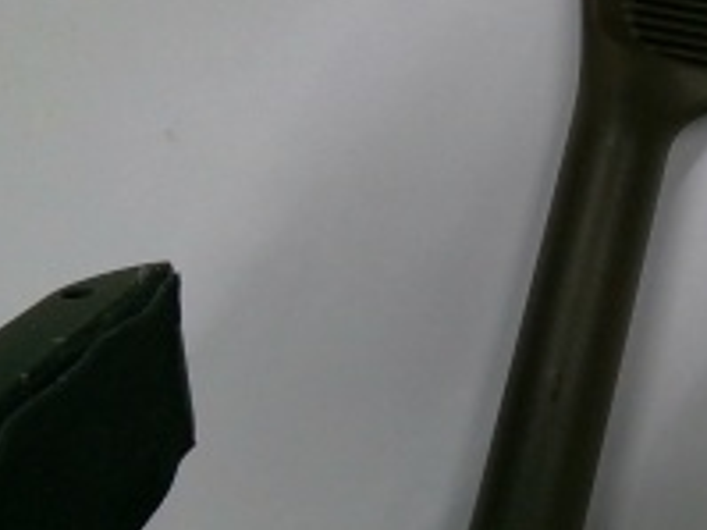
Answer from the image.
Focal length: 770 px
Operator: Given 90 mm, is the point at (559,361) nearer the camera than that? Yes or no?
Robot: no
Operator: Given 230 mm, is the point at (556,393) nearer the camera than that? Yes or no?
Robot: yes
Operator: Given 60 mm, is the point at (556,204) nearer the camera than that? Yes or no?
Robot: no
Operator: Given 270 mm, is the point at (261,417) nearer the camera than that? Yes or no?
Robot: yes
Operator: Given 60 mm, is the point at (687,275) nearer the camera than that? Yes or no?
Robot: no
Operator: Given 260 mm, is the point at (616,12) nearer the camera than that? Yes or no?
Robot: yes
